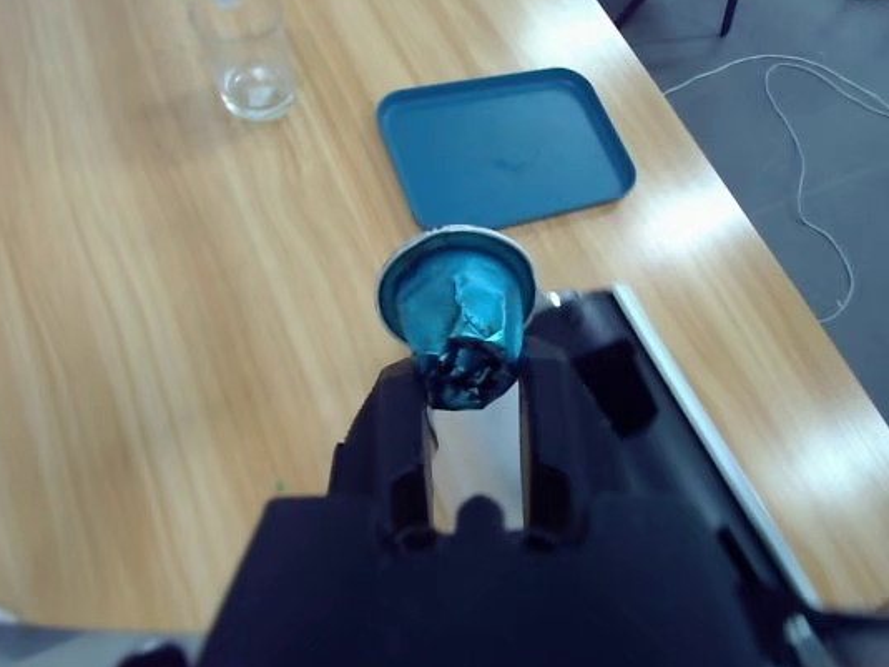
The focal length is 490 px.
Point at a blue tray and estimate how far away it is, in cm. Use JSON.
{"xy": [502, 150], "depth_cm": 49.5}
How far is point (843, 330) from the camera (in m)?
1.480
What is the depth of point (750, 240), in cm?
51.5
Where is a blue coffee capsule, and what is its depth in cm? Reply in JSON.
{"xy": [457, 290], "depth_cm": 11.5}
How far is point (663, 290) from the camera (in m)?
0.477
